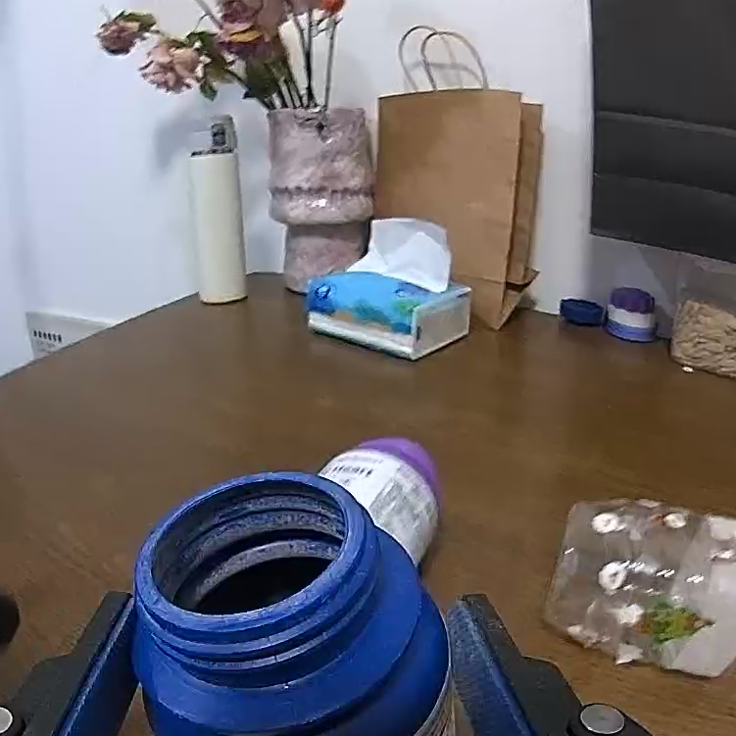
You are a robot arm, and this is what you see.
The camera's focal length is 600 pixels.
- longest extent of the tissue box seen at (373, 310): 17 centimeters.
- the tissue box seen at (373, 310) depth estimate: 55 centimeters.
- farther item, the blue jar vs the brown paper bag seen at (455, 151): The brown paper bag.
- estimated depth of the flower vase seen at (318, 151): 65 centimeters.
